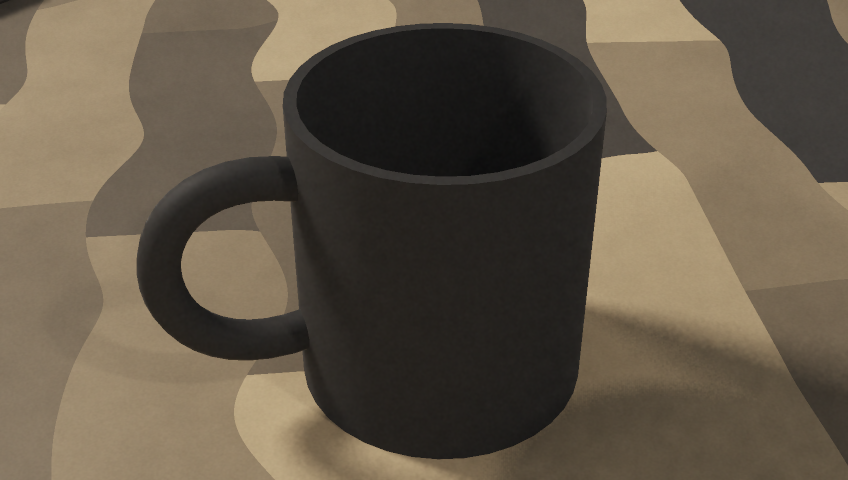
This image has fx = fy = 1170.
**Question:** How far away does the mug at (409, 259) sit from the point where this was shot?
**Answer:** 24.4 centimetres.

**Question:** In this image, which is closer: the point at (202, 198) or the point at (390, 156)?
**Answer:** The point at (202, 198).

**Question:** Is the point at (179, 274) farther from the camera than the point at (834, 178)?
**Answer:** Nope.

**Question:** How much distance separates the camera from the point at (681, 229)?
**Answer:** 35.4 centimetres.

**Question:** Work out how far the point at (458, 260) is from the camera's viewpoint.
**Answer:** 24.3 centimetres.

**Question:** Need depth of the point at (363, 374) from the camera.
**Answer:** 26.9 centimetres.

